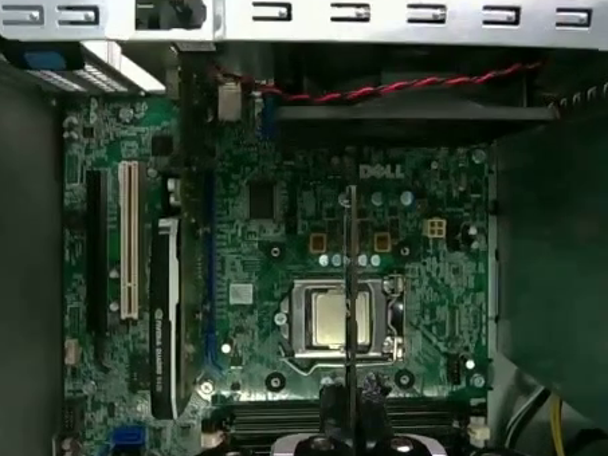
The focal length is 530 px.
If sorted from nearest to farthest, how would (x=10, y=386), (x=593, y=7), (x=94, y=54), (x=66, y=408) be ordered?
(x=593, y=7), (x=94, y=54), (x=10, y=386), (x=66, y=408)

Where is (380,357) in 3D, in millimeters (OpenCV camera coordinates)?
(44, 74, 309)

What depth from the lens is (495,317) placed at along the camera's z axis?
0.33m

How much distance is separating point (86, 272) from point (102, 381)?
6.3 cm

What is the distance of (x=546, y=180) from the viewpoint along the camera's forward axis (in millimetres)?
255

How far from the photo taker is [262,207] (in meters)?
0.30

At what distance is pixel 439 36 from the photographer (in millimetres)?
149

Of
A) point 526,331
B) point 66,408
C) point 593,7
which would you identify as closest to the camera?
point 593,7

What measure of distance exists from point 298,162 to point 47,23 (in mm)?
175

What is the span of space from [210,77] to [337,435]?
0.20m

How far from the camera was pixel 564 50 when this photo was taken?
0.508 ft

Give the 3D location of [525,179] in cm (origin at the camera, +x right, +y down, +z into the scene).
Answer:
(11.8, -2.6, 27.9)

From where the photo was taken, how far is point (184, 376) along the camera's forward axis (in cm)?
24.0

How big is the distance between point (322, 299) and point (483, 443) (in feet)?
0.42

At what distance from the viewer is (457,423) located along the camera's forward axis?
1.022ft

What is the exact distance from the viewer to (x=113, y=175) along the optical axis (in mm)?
302

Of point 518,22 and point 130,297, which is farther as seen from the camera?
point 130,297

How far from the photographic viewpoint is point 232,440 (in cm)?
30.6

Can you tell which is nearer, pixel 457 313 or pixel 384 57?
pixel 384 57

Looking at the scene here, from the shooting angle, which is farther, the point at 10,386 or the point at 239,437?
the point at 239,437

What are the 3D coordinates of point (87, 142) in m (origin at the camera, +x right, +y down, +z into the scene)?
(-0.122, -0.048, 0.301)

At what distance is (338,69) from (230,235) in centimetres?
16.0

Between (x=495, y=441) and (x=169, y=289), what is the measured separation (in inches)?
8.71
